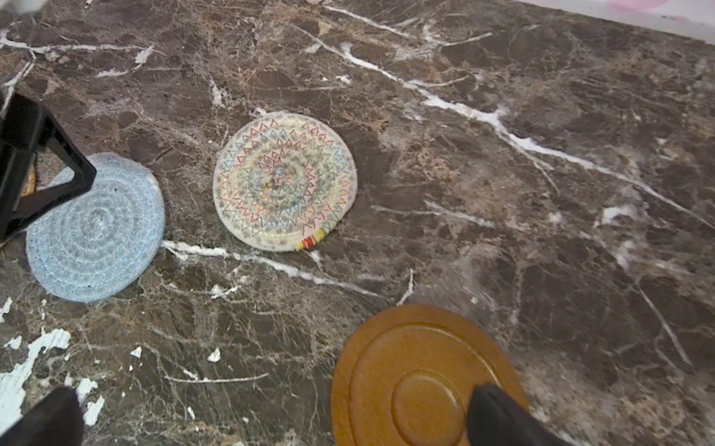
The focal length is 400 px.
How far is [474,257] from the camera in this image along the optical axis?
29.7cm

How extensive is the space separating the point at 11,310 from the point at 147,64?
0.699 ft

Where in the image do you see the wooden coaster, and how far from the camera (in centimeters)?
[415, 416], 25.5 centimeters

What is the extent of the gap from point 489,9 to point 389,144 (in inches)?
6.28

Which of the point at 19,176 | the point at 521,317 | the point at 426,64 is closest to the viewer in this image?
the point at 19,176

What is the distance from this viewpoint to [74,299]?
25.0 cm

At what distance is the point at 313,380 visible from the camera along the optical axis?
10.26 inches

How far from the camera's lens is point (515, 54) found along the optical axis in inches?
14.09

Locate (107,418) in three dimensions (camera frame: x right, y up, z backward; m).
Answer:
(-0.155, -0.114, -0.238)

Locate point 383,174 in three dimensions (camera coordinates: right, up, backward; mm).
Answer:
(17, 34, -310)

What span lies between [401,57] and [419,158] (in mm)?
91

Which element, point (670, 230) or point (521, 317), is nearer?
point (521, 317)

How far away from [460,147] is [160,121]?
239mm

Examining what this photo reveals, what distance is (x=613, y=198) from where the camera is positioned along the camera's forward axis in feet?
1.057

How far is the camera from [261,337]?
0.264 m

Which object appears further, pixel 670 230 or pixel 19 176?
pixel 670 230

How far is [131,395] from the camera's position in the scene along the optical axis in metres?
0.243

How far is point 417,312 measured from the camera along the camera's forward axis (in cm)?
26.9
